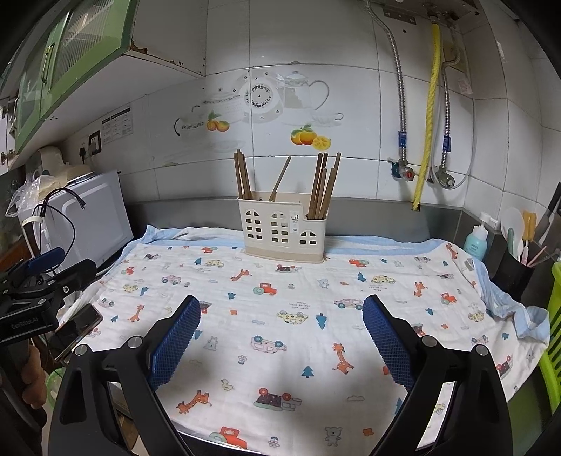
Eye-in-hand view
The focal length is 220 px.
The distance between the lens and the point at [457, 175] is 46 cm.
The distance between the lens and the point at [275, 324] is 33 cm.
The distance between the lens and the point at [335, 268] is 47 cm.
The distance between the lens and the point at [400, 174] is 45 cm.
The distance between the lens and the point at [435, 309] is 32 cm.
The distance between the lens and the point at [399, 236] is 56 cm.
